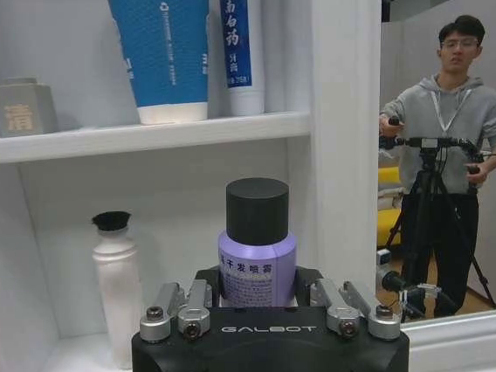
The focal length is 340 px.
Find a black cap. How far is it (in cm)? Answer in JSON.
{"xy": [111, 220], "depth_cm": 29.8}
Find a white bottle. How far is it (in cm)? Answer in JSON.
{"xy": [114, 255], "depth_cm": 29.5}
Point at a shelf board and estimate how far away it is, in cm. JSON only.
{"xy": [87, 141], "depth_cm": 24.7}
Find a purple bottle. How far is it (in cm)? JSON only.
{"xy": [257, 245], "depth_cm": 18.2}
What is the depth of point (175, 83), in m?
0.26
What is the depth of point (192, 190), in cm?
35.4
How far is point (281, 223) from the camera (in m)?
0.18
